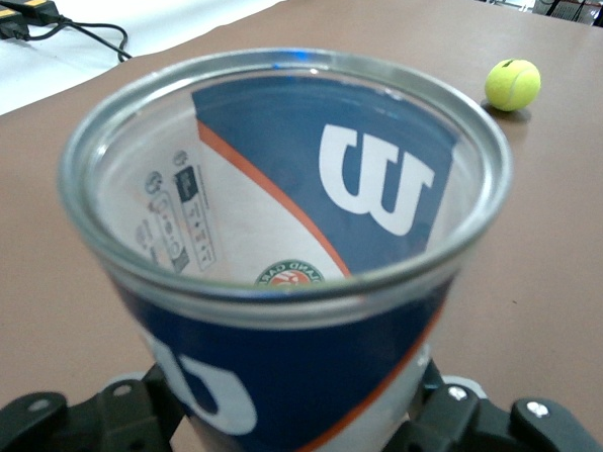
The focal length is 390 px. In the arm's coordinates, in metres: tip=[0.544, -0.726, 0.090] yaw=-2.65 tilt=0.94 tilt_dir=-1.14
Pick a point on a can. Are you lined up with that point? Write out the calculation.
Can: at (281, 206)
Going straight down, the gripper lands at: (296, 440)
Error right in the picture ≈ -0.012 m
Error up in the picture ≈ 0.045 m
Picture right, in the arm's axes = (cos(yaw), sin(yaw)) = (cos(-2.65), sin(-2.65)) = (-0.882, -0.472)
Picture up, in the arm's axes = (-sin(yaw), cos(yaw)) = (0.472, -0.882)
Move = error right × picture right + error up × picture up = -0.012 × (-0.882, -0.472) + 0.045 × (0.472, -0.882) = (0.032, -0.034) m
Goal = tip + move = (0.544, -0.726) + (0.032, -0.034) = (0.576, -0.760) m
Length of the move = √(0.032² + (-0.034)²) = 0.047 m
Lined up (within 0.02 m)? 0.047 ≥ 0.02, so no
